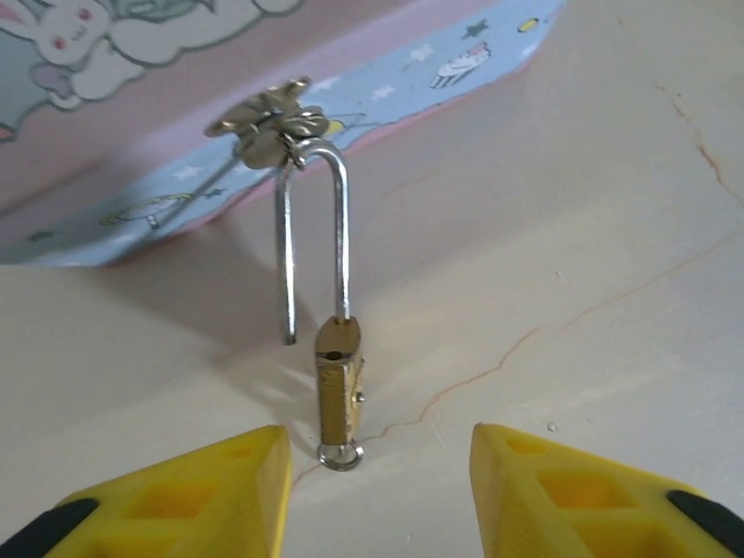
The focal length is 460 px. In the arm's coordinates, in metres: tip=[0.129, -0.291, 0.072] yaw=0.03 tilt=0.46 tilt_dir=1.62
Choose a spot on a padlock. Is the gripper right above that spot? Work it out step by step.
Padlock: at (340, 387)
Going straight down, the gripper lands at: (382, 384)
Gap right in the image ~ -0.012 m
Gap up in the image ~ 0.004 m
Image right, in the arm's axes = (cos(yaw), sin(yaw)) = (cos(0.03), sin(0.03)) = (1.000, 0.030)
Image up, in the arm's axes = (-sin(yaw), cos(yaw)) = (-0.030, 1.000)
Move = gap right * image right + gap up * image up = -0.012 * (1.000, 0.030) + 0.004 * (-0.030, 1.000) = (-0.012, 0.004) m
New position = tip + move = (0.129, -0.291) + (-0.012, 0.004) = (0.117, -0.287) m
Length of the move = sqrt((-0.012)**2 + 0.004**2) = 0.013 m
Lined up (within 0.02 m)? 0.013 < 0.02, so yes
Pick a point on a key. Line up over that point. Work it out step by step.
Key: at (340, 456)
Going straight down, the gripper lands at: (382, 384)
Gap right in the image ~ -0.015 m
Gap up in the image ~ -0.025 m
Image right, in the arm's axes = (cos(yaw), sin(yaw)) = (cos(0.03), sin(0.03)) = (1.000, 0.030)
Image up, in the arm's axes = (-sin(yaw), cos(yaw)) = (-0.030, 1.000)
Move = gap right * image right + gap up * image up = -0.015 * (1.000, 0.030) + (-0.025) * (-0.030, 1.000) = (-0.014, -0.025) m
New position = tip + move = (0.129, -0.291) + (-0.014, -0.025) = (0.115, -0.316) m
Length of the move = sqrt((-0.014)**2 + (-0.025)**2) = 0.029 m
Lined up before moving (within 0.02 m)? 0.029 >= 0.02, so no
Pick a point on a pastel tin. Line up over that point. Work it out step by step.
Pastel tin: at (384, 70)
Going straight down, the gripper lands at: (382, 384)
Gap right in the image ~ 0.001 m
Gap up in the image ~ 0.081 m
Image right, in the arm's axes = (cos(yaw), sin(yaw)) = (cos(0.03), sin(0.03)) = (1.000, 0.030)
Image up, in the arm's axes = (-sin(yaw), cos(yaw)) = (-0.030, 1.000)
Move = gap right * image right + gap up * image up = 0.001 * (1.000, 0.030) + 0.081 * (-0.030, 1.000) = (-0.001, 0.081) m
New position = tip + move = (0.129, -0.291) + (-0.001, 0.081) = (0.128, -0.210) m
Length of the move = sqrt((-0.001)**2 + 0.081**2) = 0.081 m
Lined up before moving (within 0.02 m)? 0.081 >= 0.02, so no
